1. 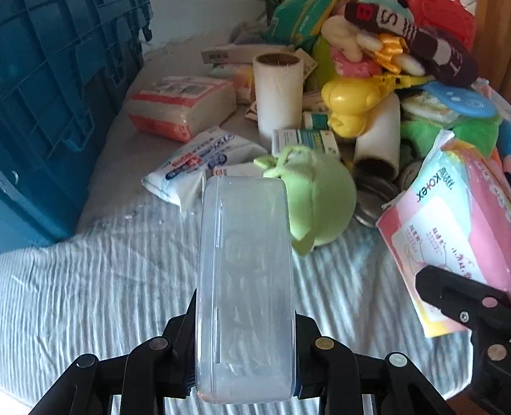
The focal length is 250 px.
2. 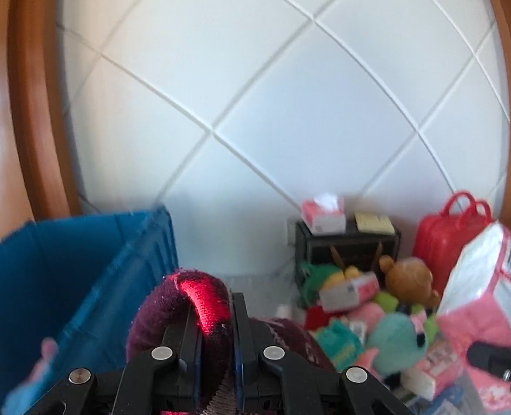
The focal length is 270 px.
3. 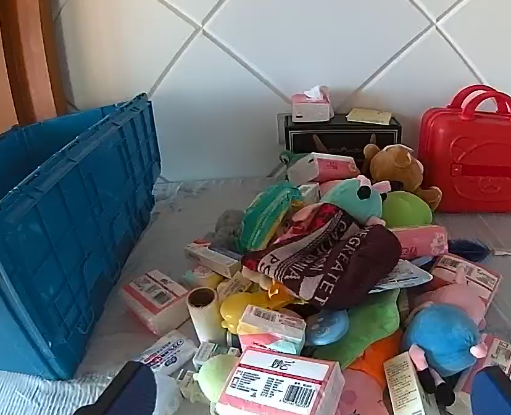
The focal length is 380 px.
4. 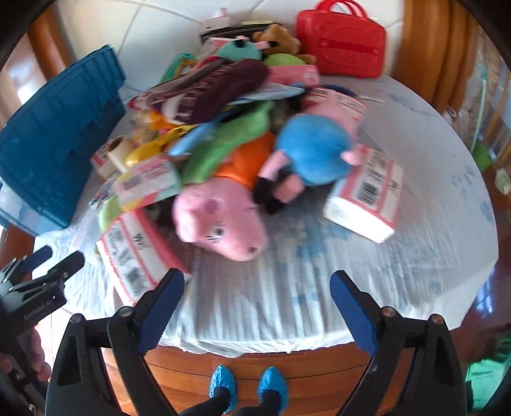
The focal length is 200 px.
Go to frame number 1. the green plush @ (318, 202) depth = 145 mm
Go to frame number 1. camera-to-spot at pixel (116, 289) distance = 178 mm
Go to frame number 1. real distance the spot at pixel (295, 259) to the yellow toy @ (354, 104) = 138 mm
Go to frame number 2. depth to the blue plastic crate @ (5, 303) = 366 mm
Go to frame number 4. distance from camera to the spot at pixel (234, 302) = 217 mm
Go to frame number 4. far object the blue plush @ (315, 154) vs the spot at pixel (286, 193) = The spot at pixel (286, 193)
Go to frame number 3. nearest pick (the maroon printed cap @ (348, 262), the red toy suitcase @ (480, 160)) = The maroon printed cap
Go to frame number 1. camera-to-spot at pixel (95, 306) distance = 168 mm
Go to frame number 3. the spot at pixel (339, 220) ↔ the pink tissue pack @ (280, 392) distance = 293 mm
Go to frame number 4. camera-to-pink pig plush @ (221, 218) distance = 206 mm
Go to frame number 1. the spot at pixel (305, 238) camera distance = 147 mm
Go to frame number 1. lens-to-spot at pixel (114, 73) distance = 231 mm
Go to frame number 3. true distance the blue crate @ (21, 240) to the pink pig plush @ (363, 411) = 441 mm
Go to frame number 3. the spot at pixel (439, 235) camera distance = 569 mm
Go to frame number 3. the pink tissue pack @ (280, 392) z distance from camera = 354 mm
